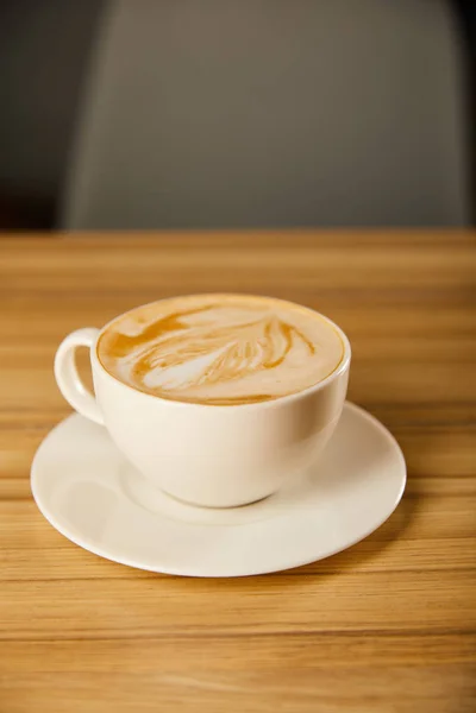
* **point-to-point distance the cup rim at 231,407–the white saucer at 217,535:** 5.4 centimetres
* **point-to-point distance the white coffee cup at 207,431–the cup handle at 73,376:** 10.8 centimetres
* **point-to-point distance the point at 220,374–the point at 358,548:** 8.9 centimetres
